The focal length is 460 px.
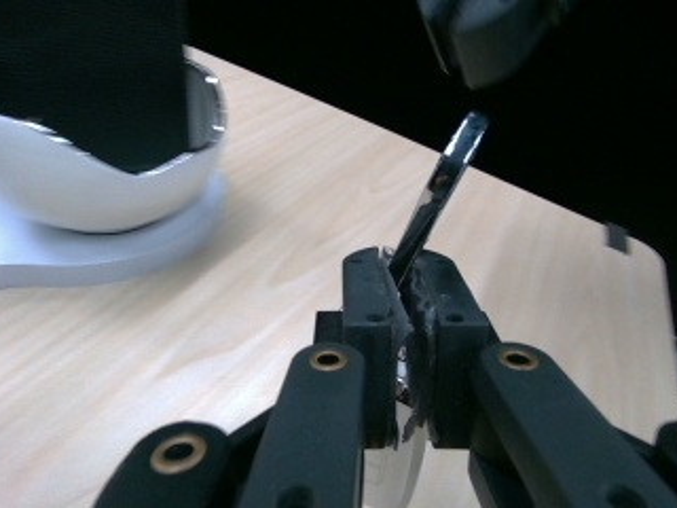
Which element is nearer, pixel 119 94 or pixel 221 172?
pixel 119 94

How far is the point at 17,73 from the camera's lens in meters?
0.21

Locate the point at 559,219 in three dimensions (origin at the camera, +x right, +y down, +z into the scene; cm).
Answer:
(20.3, -3.2, 41.2)

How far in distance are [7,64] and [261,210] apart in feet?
0.54

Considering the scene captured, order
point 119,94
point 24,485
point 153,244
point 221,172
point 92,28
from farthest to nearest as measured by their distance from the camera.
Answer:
1. point 221,172
2. point 153,244
3. point 119,94
4. point 92,28
5. point 24,485

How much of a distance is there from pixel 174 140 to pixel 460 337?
245 mm

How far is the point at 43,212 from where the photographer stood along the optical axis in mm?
225

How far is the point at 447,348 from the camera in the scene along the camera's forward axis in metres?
0.08

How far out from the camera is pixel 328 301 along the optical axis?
27.9cm

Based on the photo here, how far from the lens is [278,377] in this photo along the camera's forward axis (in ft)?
0.76

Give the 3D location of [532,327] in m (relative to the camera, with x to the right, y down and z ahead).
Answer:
(0.128, 0.048, 0.298)

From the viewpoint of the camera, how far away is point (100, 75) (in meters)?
0.23

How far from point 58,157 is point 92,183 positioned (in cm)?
1.7

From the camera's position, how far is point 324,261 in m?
0.31

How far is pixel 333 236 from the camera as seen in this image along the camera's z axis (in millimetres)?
328

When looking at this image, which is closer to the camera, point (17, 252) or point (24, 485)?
point (24, 485)

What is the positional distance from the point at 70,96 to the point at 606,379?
13.36 inches
